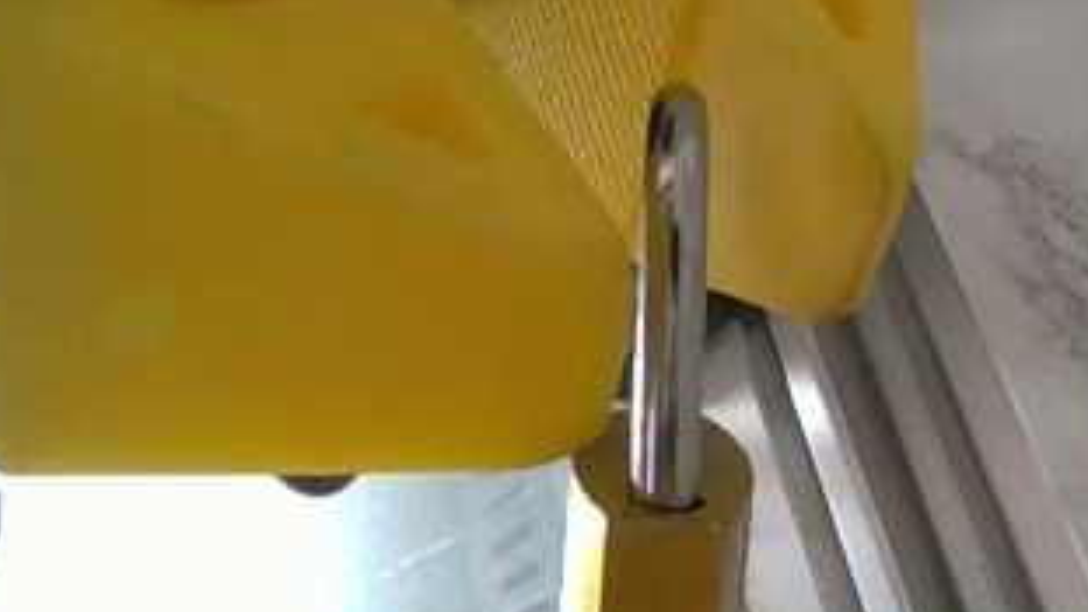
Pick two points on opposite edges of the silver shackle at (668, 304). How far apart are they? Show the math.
Actual size ≈ 2.4 cm
Endpoints: (656, 505), (681, 89)
Apparent size = √((681 − 656)² + (505 − 89)²) = 417 px
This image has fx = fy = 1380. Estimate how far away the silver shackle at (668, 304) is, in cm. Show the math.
Depth = focal length × actual size ÷ apparent size = 1380 × 2.4 ÷ 417 = 7.9 cm
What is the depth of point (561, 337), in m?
0.067
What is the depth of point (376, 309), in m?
0.067
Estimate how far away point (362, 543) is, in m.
0.427
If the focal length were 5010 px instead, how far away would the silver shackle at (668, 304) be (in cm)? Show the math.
Depth = focal length × actual size ÷ apparent size = 5010 × 2.4 ÷ 417 = 28.8 cm
